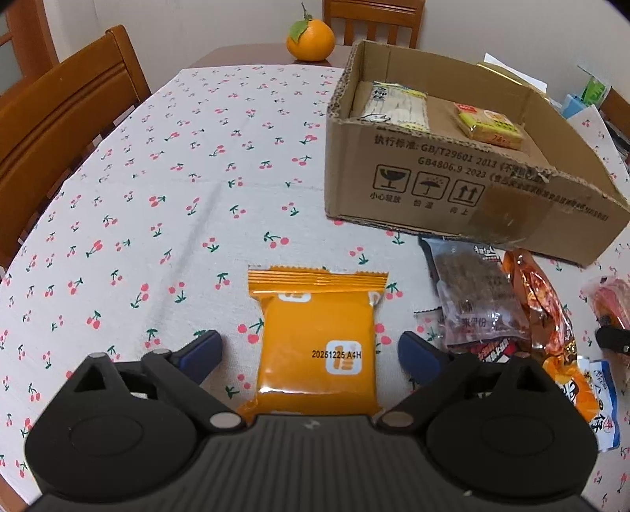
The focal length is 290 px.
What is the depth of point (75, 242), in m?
0.191
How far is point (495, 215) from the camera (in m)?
0.164
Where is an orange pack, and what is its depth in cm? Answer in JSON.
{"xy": [318, 354], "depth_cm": 13.3}
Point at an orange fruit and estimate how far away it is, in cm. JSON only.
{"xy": [311, 38], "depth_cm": 35.8}
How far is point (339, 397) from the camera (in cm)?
12.2
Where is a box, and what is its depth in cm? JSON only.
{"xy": [547, 198], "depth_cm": 13.9}
